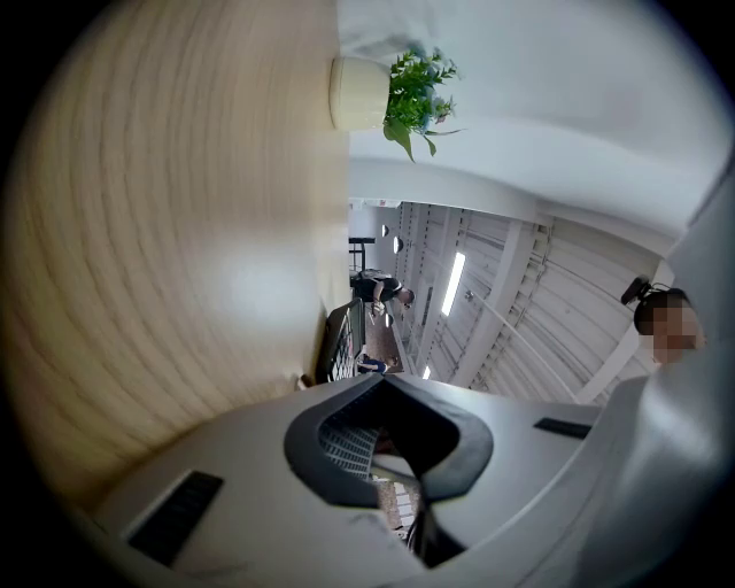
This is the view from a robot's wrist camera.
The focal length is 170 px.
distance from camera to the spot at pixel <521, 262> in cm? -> about 183.5 cm
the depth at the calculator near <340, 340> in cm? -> about 18.7 cm
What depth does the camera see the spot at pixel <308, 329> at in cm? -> about 14.8 cm
